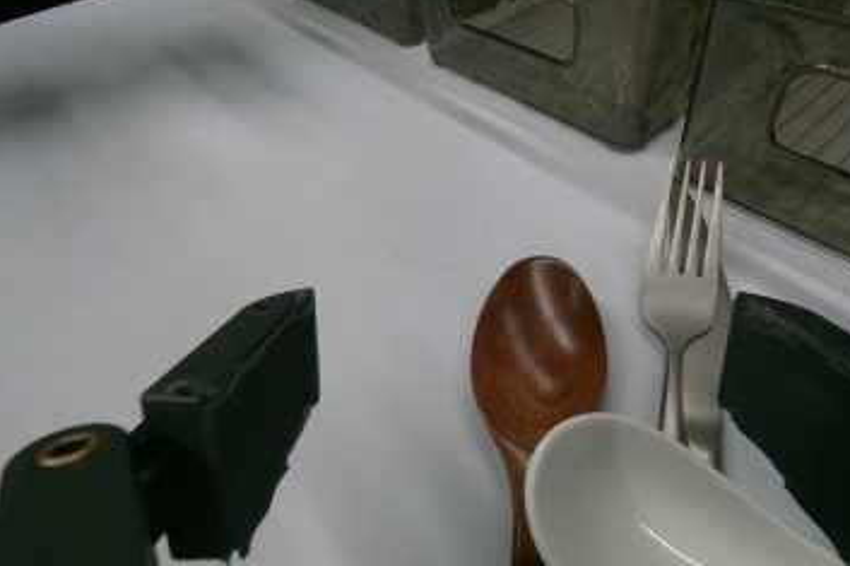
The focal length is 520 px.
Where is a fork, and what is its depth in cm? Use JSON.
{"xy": [682, 270], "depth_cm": 18.3}
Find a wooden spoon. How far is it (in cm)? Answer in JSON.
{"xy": [540, 360], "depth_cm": 15.5}
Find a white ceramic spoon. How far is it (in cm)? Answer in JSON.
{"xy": [627, 502], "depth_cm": 11.9}
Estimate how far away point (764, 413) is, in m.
0.082
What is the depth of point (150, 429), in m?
0.061
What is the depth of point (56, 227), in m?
0.246
